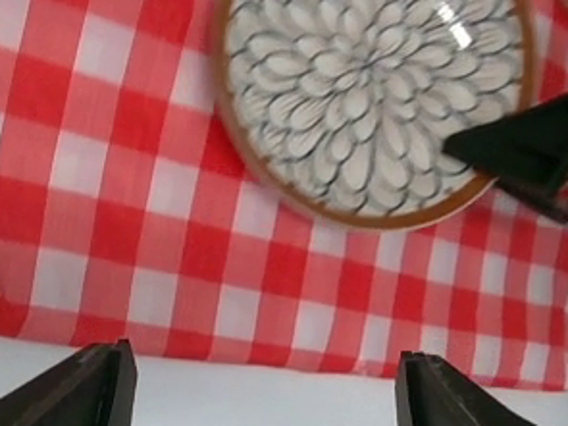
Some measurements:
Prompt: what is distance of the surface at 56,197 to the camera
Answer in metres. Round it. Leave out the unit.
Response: 0.41

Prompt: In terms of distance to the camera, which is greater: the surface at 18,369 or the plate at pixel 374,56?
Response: plate at pixel 374,56

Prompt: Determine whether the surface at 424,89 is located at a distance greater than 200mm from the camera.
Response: yes

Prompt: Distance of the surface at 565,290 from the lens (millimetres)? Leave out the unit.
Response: 633

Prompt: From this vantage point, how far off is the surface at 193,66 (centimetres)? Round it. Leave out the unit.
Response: 45

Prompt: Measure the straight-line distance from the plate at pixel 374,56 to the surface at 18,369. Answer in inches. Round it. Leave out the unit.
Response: 12

